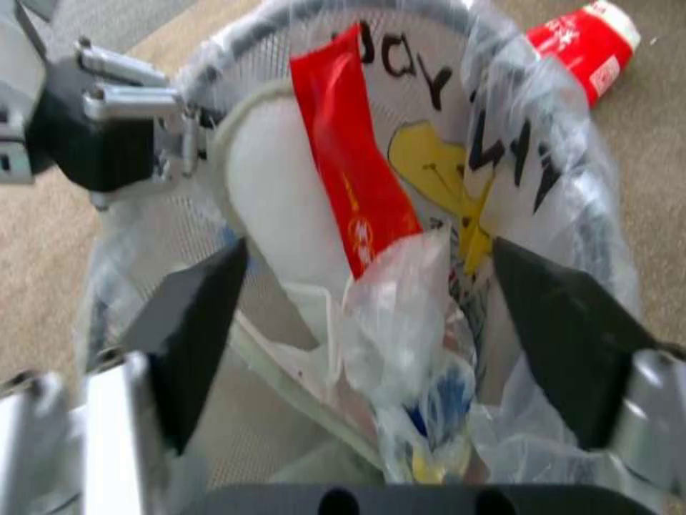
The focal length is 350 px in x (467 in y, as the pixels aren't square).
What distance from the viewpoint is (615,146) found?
1.563 feet

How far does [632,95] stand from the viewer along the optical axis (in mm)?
502

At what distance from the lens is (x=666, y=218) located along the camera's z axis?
42.2cm

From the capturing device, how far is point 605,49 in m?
0.490

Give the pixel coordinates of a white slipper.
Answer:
(279, 186)

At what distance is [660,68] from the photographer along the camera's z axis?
51.0 cm

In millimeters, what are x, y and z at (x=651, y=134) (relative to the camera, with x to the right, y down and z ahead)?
(422, -126, 471)

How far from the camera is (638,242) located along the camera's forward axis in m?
0.419

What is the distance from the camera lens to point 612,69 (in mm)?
488

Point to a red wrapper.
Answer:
[358,192]

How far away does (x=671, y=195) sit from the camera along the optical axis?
1.418ft
